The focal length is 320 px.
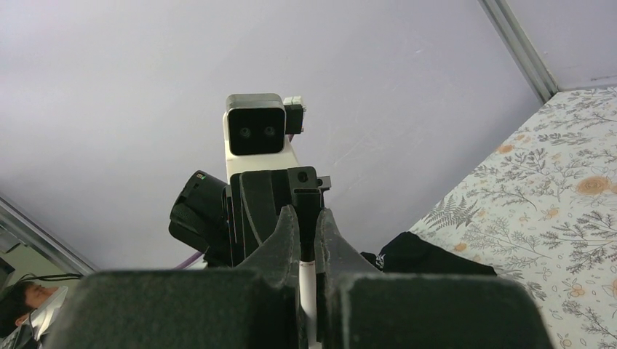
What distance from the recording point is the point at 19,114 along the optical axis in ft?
1.889

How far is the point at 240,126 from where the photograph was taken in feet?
0.749

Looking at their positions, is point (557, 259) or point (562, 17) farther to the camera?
point (562, 17)

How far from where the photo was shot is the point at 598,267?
0.376 m

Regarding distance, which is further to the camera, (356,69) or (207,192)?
(356,69)

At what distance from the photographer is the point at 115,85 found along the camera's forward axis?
0.595 metres

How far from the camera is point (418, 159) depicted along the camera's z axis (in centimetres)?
73.5

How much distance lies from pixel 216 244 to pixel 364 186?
0.470 metres

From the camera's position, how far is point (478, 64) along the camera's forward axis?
71.8cm

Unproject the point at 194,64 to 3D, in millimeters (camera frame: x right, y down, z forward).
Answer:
(-228, -223, 613)

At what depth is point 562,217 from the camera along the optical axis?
458 mm

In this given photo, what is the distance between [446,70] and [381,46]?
162 mm

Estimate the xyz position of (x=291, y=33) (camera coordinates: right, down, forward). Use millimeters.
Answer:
(-40, -294, 635)

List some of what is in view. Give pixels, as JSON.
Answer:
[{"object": "white barrel", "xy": [306, 294]}]

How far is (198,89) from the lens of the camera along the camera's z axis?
0.623 meters

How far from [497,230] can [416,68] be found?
380 millimetres

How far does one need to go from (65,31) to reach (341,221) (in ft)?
2.137

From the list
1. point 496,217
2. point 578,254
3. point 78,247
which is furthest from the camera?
point 78,247
